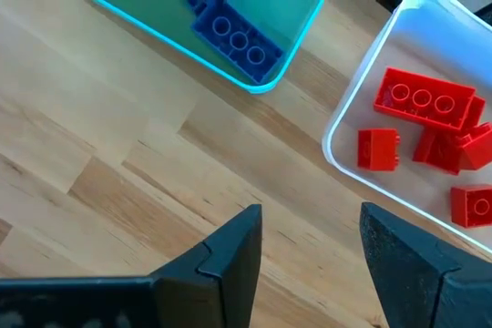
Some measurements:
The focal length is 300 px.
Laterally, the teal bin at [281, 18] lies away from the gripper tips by 1.5 centimetres left.
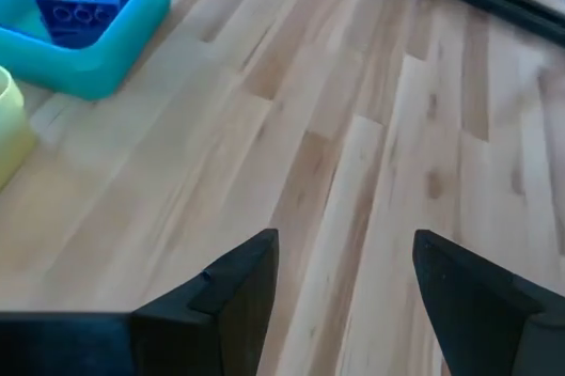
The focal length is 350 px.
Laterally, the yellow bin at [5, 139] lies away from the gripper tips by 23.3 centimetres left.
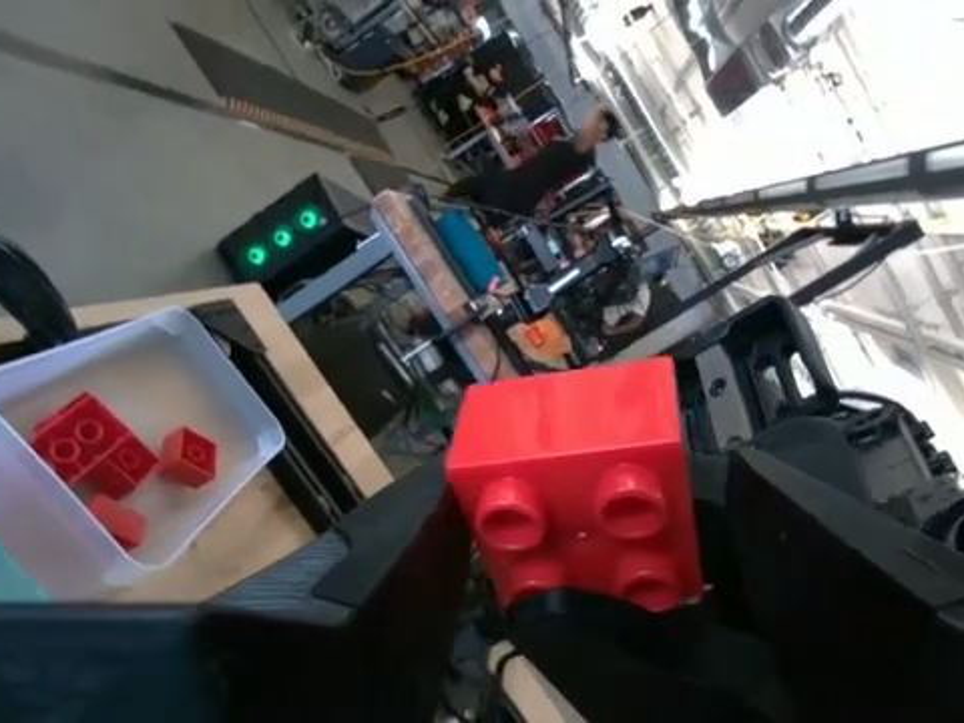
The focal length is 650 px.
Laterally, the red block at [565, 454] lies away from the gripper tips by 0.9 centimetres left.
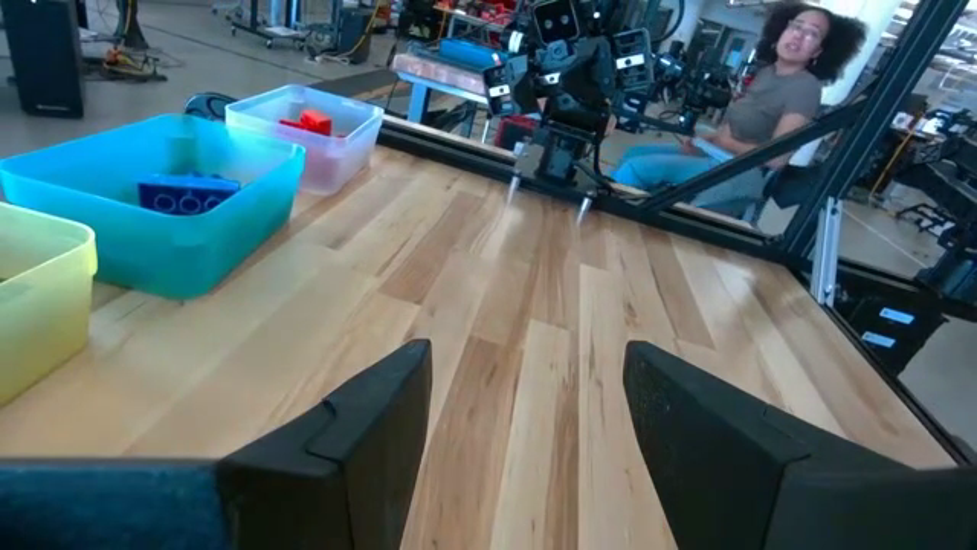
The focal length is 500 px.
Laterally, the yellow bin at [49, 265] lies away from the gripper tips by 21.6 centimetres left.
